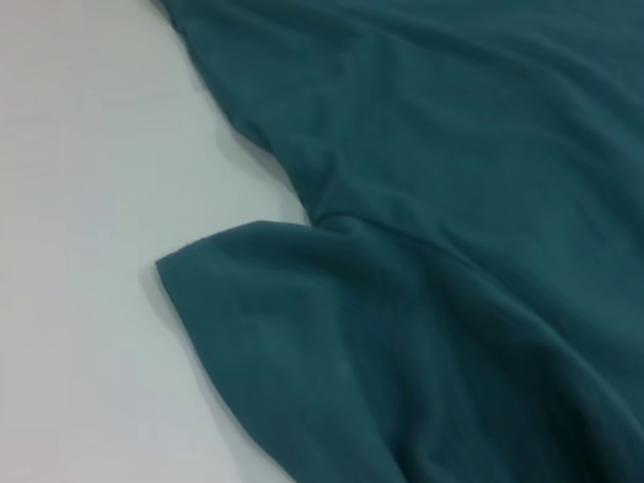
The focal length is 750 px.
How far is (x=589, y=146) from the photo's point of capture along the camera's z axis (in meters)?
0.363

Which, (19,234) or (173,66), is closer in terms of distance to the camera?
(19,234)

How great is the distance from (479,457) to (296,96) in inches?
8.03

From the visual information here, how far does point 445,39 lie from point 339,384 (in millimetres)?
253

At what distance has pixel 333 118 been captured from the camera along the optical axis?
14.23 inches

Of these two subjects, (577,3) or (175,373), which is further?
(577,3)

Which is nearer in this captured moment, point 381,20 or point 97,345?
point 97,345

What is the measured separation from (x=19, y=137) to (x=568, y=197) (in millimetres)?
242

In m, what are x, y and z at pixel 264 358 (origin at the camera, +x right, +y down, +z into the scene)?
(-0.019, 0.040, 0.252)

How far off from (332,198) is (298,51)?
0.405ft

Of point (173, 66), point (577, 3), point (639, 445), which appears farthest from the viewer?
point (577, 3)

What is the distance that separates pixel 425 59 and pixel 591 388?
0.220 m

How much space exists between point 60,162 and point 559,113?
0.790ft

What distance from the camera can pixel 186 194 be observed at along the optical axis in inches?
12.30

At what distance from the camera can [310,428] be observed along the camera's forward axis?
23.4 cm

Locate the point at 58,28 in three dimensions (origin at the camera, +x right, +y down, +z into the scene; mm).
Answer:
(-142, -115, 403)

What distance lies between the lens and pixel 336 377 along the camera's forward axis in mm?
249

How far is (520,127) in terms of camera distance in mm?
371

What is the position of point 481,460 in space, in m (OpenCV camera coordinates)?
(0.050, 0.069, 0.237)

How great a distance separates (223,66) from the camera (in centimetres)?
38.8

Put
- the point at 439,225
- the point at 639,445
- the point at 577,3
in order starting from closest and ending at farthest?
the point at 639,445 < the point at 439,225 < the point at 577,3

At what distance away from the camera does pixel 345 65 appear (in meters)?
0.399

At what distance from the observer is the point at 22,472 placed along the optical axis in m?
0.214
